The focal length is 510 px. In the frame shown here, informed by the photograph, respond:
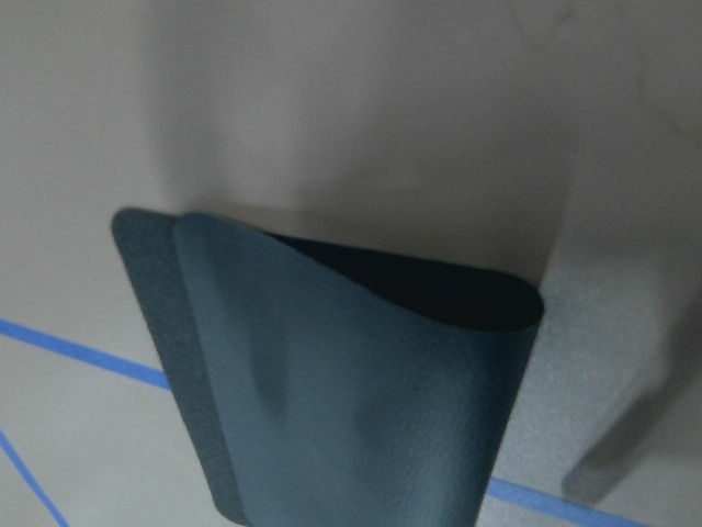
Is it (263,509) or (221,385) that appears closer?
(221,385)

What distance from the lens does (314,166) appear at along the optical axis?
105mm

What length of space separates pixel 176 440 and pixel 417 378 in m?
0.129

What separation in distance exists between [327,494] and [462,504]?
4.8 cm

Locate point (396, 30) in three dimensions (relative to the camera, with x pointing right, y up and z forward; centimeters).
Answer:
(0.7, 3.8, 8.4)

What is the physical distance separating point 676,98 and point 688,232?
2.5 cm

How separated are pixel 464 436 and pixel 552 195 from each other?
6.0 cm

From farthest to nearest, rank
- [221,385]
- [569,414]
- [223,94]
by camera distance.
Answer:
[221,385]
[569,414]
[223,94]

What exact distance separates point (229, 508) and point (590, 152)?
0.204 meters

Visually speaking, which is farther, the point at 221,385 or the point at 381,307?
the point at 221,385

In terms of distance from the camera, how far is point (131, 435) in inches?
8.31

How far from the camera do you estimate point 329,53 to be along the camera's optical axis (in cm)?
9.0

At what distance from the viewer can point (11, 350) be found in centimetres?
20.2

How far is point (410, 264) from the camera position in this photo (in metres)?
0.110

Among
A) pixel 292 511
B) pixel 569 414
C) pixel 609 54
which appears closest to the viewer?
pixel 609 54

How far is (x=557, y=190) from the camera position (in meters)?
0.091

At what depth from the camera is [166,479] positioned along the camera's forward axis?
22.6 cm

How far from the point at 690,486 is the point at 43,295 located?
0.652ft

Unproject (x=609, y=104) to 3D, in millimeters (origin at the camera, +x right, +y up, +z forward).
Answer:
(41, 25, 80)

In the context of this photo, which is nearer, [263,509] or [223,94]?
[223,94]

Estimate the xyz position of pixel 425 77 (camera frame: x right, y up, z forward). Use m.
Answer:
(0.013, 0.032, 0.087)

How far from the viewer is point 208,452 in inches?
7.68

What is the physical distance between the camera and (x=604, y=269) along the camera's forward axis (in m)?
0.097
